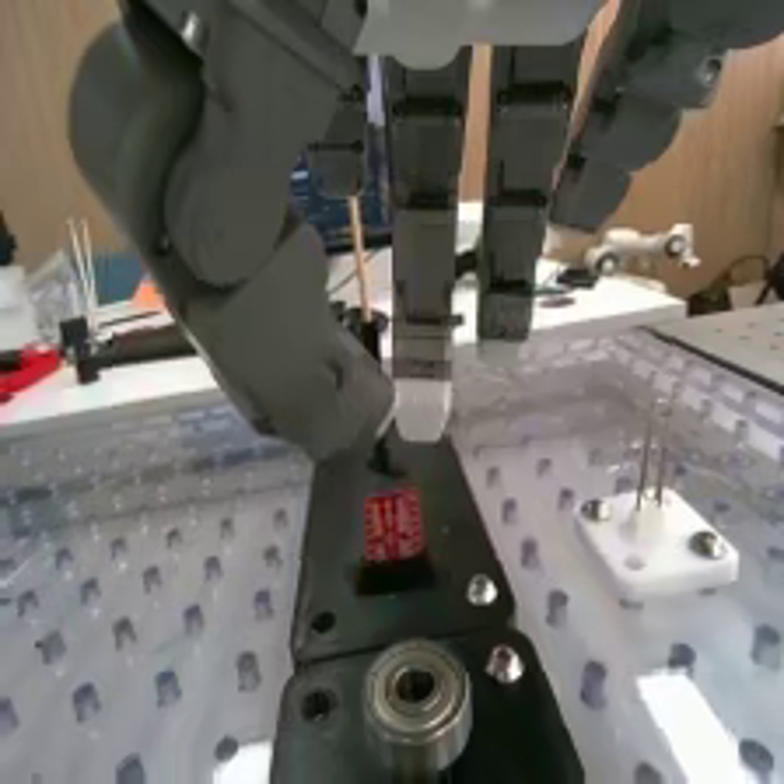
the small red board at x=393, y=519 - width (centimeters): 1.9
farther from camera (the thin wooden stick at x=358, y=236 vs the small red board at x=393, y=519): thin wooden stick
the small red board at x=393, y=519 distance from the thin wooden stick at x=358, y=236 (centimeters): 15.3
